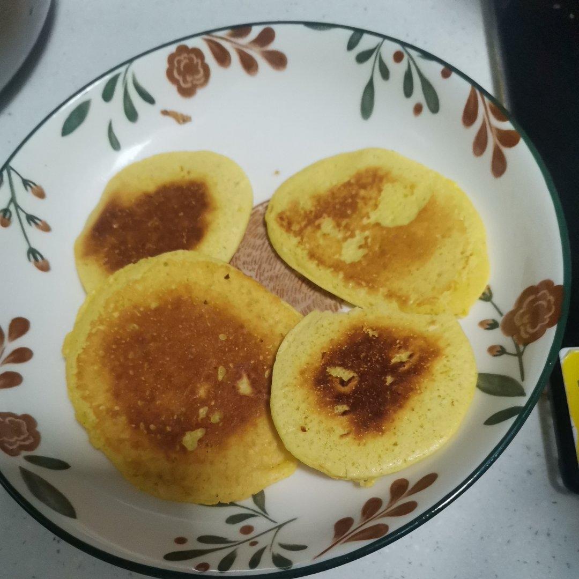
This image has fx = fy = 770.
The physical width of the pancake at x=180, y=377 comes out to 10 centimeters.
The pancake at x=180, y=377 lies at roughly 29 centimeters from the camera.
